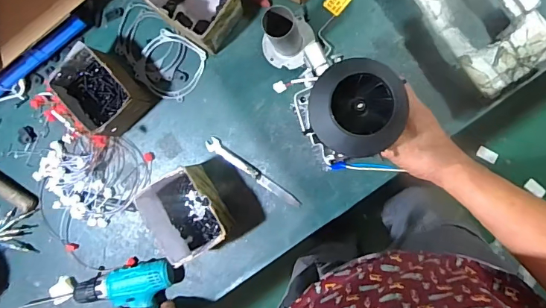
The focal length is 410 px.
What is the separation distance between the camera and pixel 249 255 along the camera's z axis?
77.9cm

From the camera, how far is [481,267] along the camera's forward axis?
457mm

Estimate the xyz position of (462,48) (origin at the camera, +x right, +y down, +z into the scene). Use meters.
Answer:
(0.311, -0.174, 0.670)

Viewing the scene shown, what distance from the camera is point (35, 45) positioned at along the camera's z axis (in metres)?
0.751

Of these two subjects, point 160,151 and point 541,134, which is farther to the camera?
point 541,134

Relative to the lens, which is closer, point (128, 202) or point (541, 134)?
point (128, 202)

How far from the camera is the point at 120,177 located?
2.620 ft

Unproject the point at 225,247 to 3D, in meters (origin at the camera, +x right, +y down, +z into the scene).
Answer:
(-0.090, 0.174, 0.787)

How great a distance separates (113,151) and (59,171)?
112 millimetres

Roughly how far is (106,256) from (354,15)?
0.655 meters

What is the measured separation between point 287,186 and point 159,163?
9.93 inches

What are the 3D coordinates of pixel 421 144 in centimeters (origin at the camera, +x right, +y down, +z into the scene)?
(17.7, -1.3, 48.9)

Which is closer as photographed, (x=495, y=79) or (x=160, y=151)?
(x=495, y=79)

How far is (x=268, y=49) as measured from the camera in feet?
2.478

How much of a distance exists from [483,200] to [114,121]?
585 millimetres

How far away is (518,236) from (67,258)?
0.765m

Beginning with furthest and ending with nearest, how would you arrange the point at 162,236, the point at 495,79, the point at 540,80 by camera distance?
the point at 540,80, the point at 162,236, the point at 495,79

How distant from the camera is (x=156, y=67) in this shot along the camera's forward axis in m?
0.794

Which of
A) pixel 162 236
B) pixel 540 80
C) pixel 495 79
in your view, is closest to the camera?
pixel 495 79

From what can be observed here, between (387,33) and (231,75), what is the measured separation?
30.0 centimetres

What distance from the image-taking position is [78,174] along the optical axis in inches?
31.13

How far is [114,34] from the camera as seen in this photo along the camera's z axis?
0.809 meters

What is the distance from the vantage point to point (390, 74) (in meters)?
0.453
